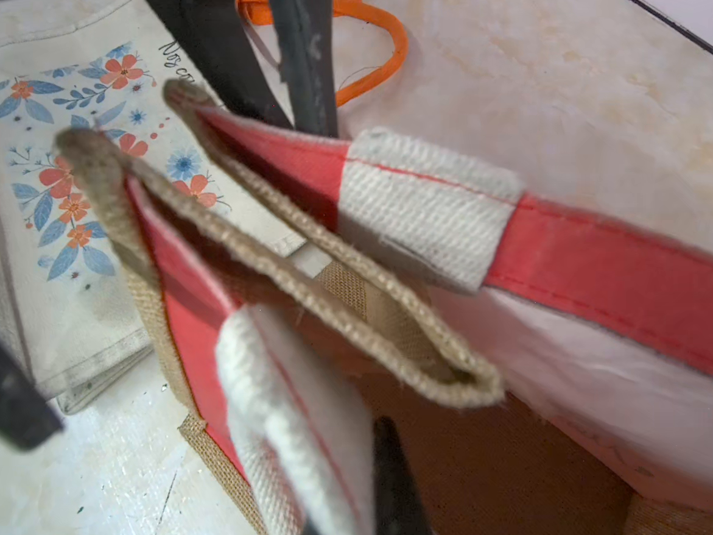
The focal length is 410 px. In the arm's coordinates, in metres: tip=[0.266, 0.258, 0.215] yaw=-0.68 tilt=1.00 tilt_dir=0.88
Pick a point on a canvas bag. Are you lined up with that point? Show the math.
Canvas bag: at (537, 269)
Where the gripper would land if it went straight down: (363, 464)
Error right in the picture ~ 0.039 m
Error up in the picture ~ 0.034 m
Picture right, in the arm's axes = (cos(yaw), sin(yaw)) = (cos(-0.68), sin(-0.68)) = (0.778, -0.629)
Picture up, in the arm's axes = (-sin(yaw), cos(yaw)) = (0.629, 0.778)
Move = error right * picture right + error up * picture up = 0.039 * (0.778, -0.629) + 0.034 * (0.629, 0.778) = (0.052, 0.002) m
Target = tip + move = (0.266, 0.258) + (0.052, 0.002) = (0.318, 0.260) m
Length of the move = sqrt(0.052**2 + 0.002**2) = 0.052 m
Lined up (within 0.02 m)? 0.052 >= 0.02, so no
